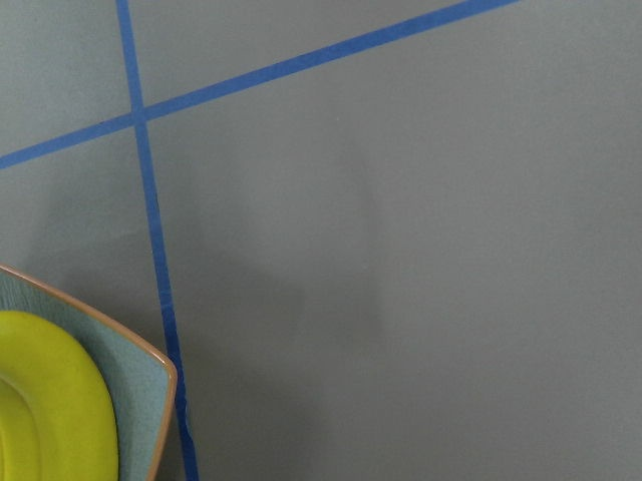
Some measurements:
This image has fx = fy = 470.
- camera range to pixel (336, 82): 30cm
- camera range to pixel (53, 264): 35cm
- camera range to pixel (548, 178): 26cm
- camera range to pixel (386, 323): 28cm
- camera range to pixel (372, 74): 29cm
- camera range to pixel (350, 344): 29cm
